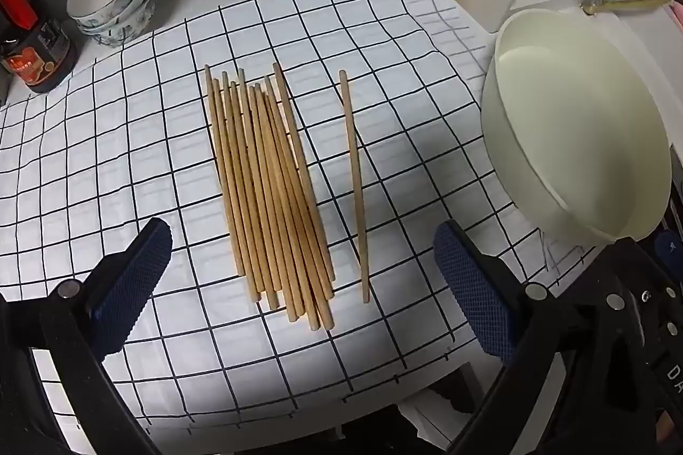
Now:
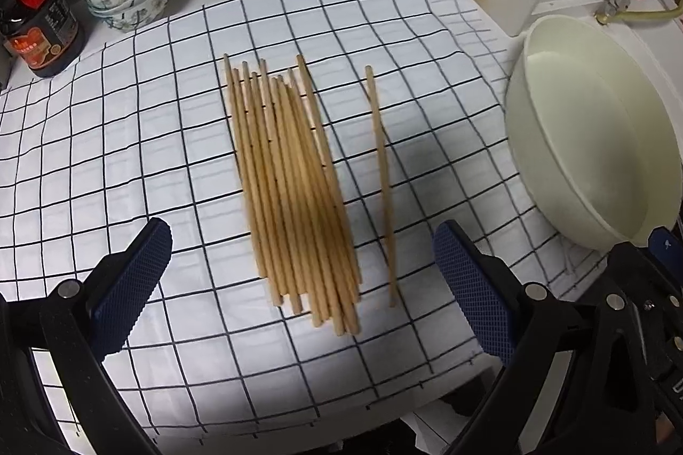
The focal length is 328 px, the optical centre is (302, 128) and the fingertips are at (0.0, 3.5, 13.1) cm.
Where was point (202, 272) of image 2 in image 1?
[186, 271]
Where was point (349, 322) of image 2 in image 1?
[323, 317]
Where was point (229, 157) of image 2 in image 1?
[210, 163]
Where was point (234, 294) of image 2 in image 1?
[216, 291]
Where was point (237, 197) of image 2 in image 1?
[218, 201]
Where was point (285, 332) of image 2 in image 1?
[263, 326]
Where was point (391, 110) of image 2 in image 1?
[364, 113]
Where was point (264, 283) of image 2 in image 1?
[243, 281]
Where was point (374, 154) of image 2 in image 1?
[347, 157]
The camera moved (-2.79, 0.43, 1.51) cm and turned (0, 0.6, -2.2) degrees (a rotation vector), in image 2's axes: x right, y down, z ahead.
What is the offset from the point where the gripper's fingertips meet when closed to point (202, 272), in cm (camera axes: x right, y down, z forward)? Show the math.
In image 1: (186, 271)
Lens distortion: too large to triangulate
Depth by eye ≈ 24.6 cm
Right of the camera ≈ -8.4 cm
Down from the camera ≈ 12.0 cm
From the fingertips = (right, down, depth) − fingertips = (-8.4, 12.0, 24.6) − (0.0, 3.5, 13.1) = (-8.4, 8.5, 11.5) cm
Between the fingers? no
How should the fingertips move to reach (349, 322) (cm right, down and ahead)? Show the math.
In image 1: (323, 317)
Lens distortion: too large to triangulate
Depth by eye ≈ 22.4 cm
Right of the camera ≈ 3.7 cm
Down from the camera ≈ 15.3 cm
From the fingertips = (right, down, depth) − fingertips = (3.7, 15.3, 22.4) − (0.0, 3.5, 13.1) = (3.7, 11.8, 9.3) cm
Between the fingers? no
